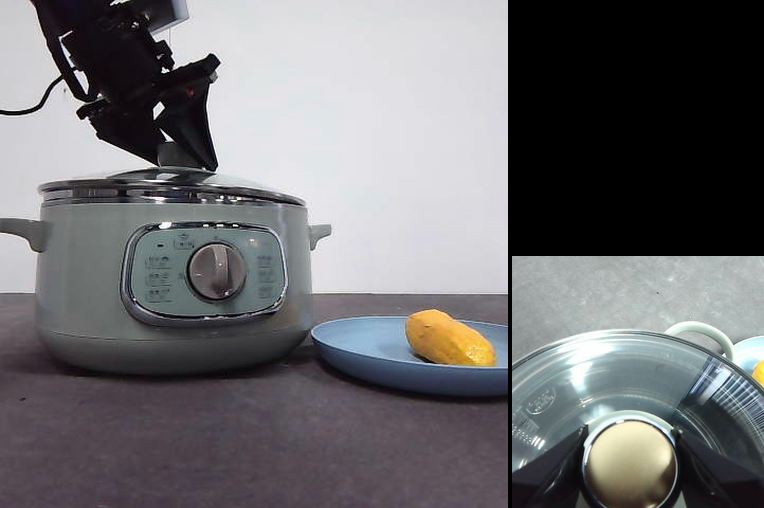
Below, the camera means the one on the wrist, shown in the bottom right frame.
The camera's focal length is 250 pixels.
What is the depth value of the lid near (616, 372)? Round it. About 21 centimeters.
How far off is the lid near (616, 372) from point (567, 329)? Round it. About 20 centimeters.
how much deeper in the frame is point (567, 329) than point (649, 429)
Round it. About 27 centimeters.
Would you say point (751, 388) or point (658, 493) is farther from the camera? Point (751, 388).
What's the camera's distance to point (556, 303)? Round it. About 40 centimeters.
